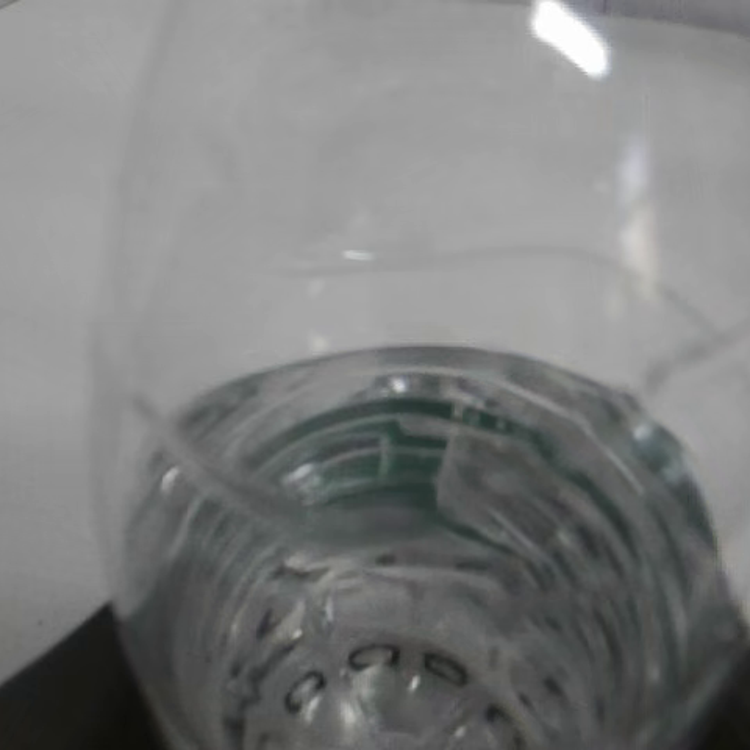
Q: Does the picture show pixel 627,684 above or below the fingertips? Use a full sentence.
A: In the picture, pixel 627,684 is below the fingertips.
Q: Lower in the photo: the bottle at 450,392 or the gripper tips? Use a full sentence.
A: The gripper tips are lower in the photo.
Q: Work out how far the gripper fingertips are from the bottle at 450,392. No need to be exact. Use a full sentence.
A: Measured at the fingertips, my distance to the bottle at 450,392 is 9 cm.
